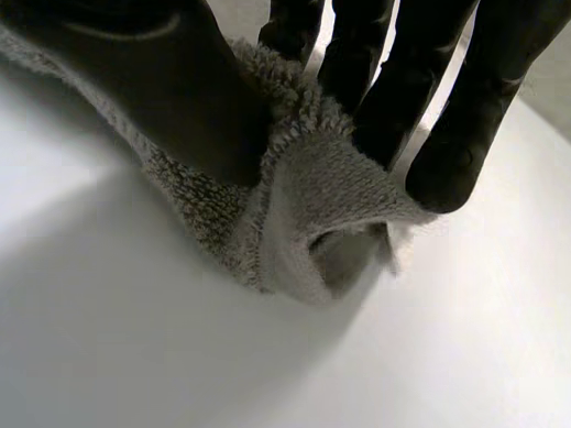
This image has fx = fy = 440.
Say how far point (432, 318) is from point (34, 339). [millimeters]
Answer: 141 mm
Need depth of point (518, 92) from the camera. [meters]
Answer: 0.566 m
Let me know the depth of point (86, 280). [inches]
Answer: 4.5 in
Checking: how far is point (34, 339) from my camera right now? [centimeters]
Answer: 10.1 cm
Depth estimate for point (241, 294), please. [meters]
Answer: 0.133 m
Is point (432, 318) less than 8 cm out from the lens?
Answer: no
